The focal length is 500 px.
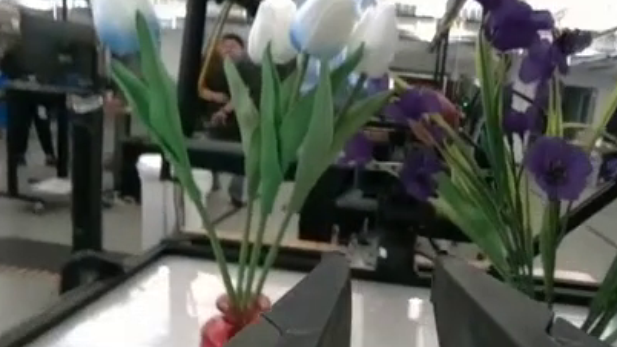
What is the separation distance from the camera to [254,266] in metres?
0.336

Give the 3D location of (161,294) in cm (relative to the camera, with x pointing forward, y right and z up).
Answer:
(66.9, -19.2, -15.9)

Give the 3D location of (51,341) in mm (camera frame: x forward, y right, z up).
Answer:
(532, -267, -175)

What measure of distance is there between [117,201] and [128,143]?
19.17 inches

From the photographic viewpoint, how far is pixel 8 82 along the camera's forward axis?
3.824m

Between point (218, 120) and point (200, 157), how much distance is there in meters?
0.159

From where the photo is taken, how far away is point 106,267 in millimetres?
681

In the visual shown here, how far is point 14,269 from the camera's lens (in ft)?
9.911

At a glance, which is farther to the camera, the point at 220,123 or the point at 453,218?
the point at 220,123

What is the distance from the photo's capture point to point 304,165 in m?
0.312

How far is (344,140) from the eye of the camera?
323 millimetres

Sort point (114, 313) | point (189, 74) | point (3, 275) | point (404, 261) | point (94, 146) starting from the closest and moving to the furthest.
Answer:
point (114, 313), point (404, 261), point (189, 74), point (94, 146), point (3, 275)

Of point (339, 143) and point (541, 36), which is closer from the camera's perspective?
point (541, 36)

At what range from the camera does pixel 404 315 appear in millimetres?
660

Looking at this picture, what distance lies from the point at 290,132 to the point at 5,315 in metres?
2.683

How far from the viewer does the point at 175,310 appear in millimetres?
624

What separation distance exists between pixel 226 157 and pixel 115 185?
3.232m

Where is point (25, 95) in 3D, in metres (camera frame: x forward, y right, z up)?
(3.943, -2.135, 0.584)

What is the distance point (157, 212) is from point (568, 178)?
326.6 cm

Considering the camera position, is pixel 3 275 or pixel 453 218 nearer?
pixel 453 218

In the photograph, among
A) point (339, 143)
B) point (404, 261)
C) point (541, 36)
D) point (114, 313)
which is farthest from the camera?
point (404, 261)

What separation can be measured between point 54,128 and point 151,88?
4.297 m

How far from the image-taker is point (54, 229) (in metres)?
3.814
